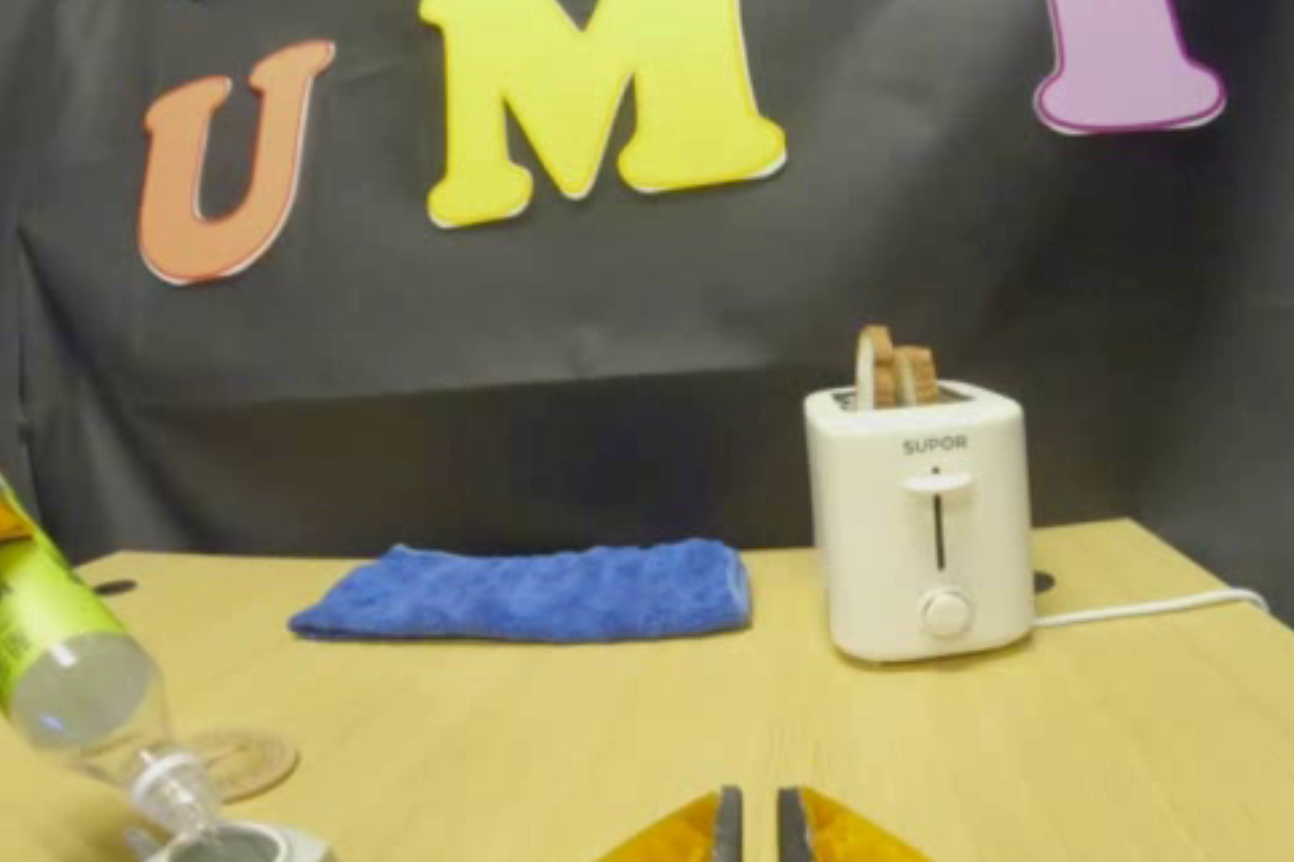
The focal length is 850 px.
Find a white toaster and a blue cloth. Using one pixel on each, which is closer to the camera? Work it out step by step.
White toaster: pixel (914, 459), depth: about 46.2 cm
Blue cloth: pixel (606, 592), depth: about 61.2 cm
Depths: 46.2 < 61.2
Answer: white toaster
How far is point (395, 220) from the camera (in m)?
0.763
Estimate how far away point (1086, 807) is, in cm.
30.0
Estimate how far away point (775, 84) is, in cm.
67.7
